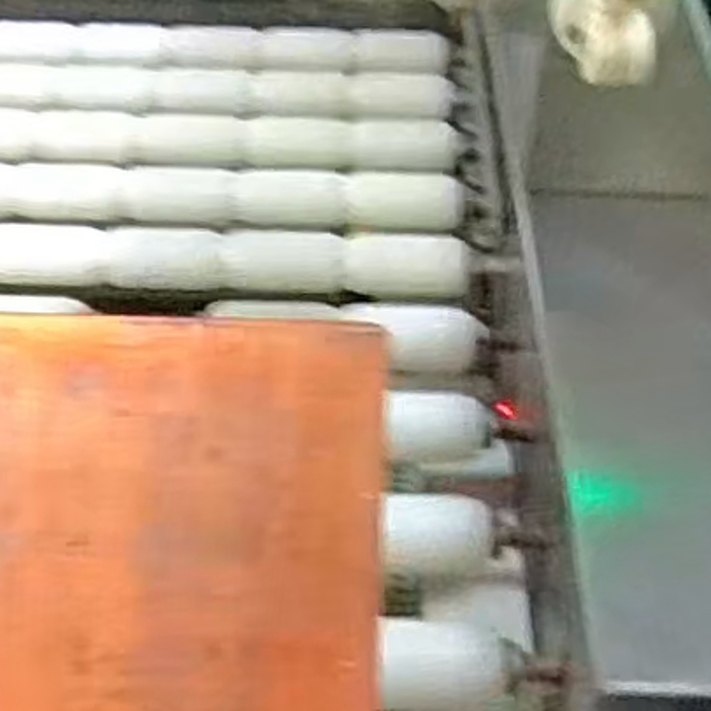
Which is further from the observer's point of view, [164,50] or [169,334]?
[164,50]

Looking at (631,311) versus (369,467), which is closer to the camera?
(369,467)

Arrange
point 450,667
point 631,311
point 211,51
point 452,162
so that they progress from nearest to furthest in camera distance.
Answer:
1. point 450,667
2. point 631,311
3. point 452,162
4. point 211,51

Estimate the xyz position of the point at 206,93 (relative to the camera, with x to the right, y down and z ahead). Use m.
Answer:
(-0.137, -0.240, 0.947)

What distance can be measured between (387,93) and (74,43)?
304 millimetres

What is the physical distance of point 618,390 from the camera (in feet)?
2.116

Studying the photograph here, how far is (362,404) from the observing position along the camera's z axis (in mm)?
379

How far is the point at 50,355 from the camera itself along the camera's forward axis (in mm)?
379

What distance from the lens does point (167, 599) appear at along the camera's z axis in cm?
39.1

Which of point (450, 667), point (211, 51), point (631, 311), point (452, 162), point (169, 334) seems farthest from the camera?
point (211, 51)

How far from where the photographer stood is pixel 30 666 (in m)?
0.393

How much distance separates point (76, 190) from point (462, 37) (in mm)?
387

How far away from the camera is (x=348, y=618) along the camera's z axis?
15.23 inches

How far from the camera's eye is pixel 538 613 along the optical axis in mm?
652

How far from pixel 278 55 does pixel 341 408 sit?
0.657m

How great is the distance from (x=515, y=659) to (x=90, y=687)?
0.235 meters

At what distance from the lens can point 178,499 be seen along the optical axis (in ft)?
1.264

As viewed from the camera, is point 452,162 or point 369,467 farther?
point 452,162

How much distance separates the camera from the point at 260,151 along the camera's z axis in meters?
0.866

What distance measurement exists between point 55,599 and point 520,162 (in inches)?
18.38

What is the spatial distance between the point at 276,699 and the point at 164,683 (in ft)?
0.139

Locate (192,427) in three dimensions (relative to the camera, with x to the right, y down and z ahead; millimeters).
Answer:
(-59, 26, 381)

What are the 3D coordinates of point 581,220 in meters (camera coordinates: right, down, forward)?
(0.150, -0.090, 0.691)
